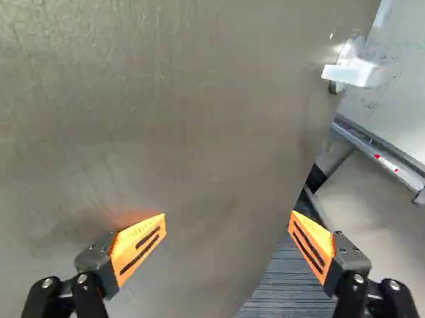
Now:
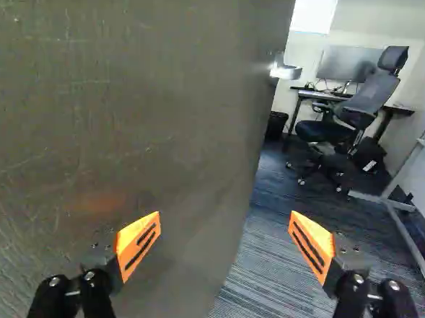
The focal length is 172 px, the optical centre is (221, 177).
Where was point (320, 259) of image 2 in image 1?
on the gripper
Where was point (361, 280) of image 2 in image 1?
on the gripper
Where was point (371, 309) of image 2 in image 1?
on the gripper
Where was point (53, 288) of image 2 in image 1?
on the gripper
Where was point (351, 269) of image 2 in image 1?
on the gripper
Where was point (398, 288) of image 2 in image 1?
on the gripper
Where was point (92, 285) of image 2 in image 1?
on the gripper
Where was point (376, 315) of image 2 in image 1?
on the gripper
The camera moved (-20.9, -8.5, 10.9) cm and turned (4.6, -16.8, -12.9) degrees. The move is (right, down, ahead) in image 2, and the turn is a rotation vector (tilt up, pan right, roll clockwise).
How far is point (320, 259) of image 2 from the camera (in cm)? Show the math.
Match in image 1: it moves with the camera, so can't triangulate
Depth ≈ 12.6 cm
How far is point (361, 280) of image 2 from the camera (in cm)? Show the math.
Match in image 1: it moves with the camera, so can't triangulate
Depth ≈ 10.3 cm
